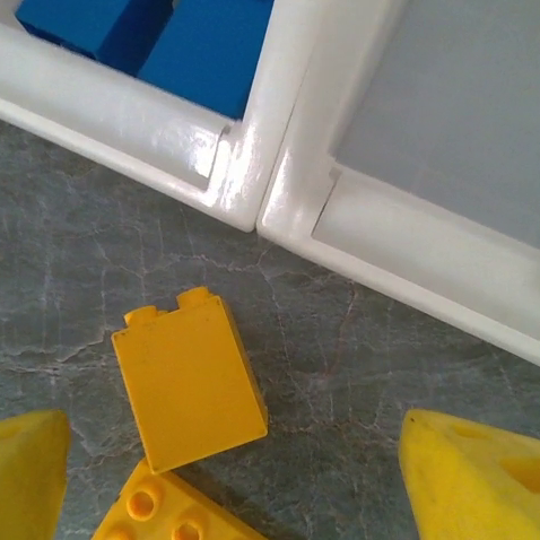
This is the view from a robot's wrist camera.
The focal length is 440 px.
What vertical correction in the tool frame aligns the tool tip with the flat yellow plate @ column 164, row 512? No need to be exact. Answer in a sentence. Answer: The up/down move of the end effector in its own frame that lines it up with the flat yellow plate @ column 164, row 512 is 5 cm down.
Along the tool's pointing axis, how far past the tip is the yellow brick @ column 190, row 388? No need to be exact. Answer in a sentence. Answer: Along where the gripper points, the separation between its tips and the yellow brick @ column 190, row 388 is 2 cm.
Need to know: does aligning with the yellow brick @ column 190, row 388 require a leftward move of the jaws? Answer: yes
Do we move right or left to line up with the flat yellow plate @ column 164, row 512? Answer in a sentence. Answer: Relative to my fingers, the flat yellow plate @ column 164, row 512 is on my left.
